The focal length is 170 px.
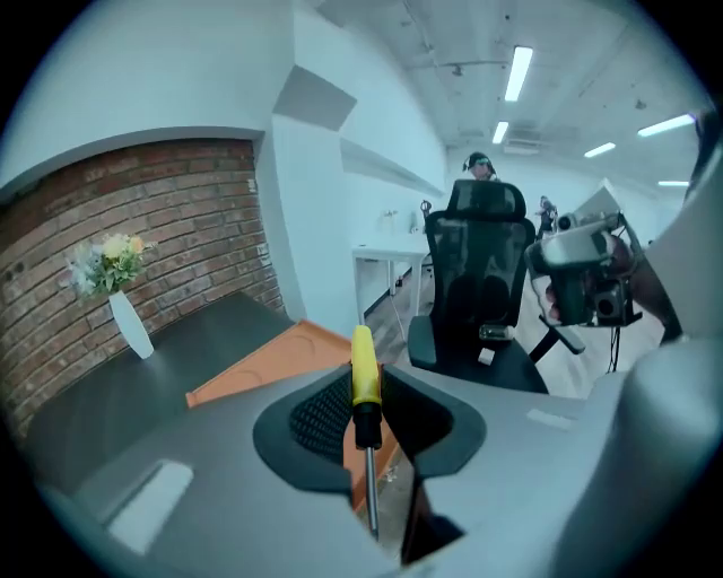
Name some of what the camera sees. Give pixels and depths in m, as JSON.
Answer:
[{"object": "screwdriver", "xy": [364, 387], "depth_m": 0.102}, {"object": "orange box", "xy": [262, 371], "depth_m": 0.217}]

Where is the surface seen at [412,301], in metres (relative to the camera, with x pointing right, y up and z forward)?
(0.348, -0.107, 1.166)

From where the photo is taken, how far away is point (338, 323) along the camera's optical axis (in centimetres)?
104.4

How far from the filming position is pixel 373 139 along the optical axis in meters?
1.066

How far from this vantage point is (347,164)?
112.1 cm

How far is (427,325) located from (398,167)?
5.709ft

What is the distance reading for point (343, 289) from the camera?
3.394 ft

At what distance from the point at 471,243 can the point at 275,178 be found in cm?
85.5

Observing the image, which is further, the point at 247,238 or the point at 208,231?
the point at 247,238

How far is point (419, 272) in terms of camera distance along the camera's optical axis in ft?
3.467

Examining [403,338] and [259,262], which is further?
[403,338]

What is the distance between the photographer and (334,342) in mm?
273

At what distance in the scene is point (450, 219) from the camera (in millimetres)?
656

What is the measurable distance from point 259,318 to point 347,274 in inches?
24.81

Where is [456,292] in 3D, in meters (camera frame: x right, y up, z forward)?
(0.423, -0.028, 0.715)

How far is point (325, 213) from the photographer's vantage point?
0.802 metres

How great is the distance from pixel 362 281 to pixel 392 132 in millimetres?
1470

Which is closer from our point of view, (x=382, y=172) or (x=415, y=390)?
(x=415, y=390)
